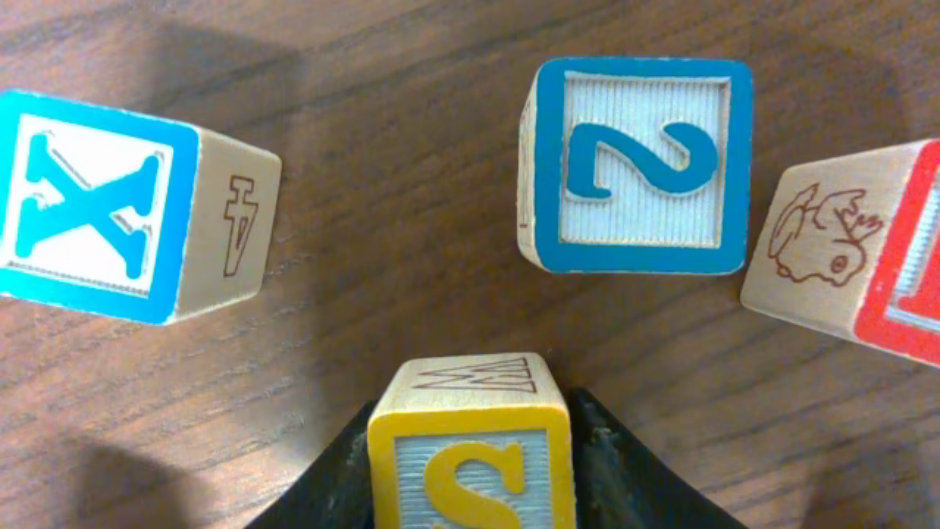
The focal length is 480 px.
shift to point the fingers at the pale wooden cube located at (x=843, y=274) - Right: 6 centimeters, then up: 4 centimeters
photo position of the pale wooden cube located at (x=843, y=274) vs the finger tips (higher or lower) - Higher
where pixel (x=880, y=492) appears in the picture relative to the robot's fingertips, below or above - Below
